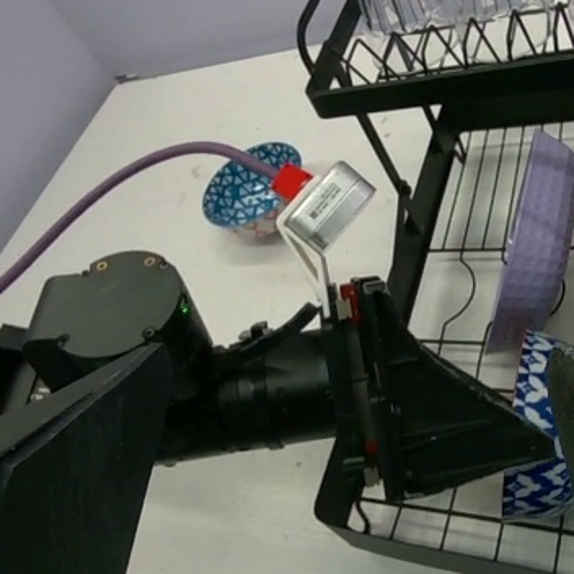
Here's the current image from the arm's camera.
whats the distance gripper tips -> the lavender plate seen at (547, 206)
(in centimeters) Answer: The gap is 25.6 centimetres.
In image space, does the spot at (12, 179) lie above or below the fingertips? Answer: The spot at (12, 179) appears above the fingertips in the picture.
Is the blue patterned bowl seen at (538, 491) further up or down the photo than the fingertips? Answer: The blue patterned bowl seen at (538, 491) is further down in the photo.
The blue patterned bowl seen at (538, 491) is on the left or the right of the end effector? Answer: right
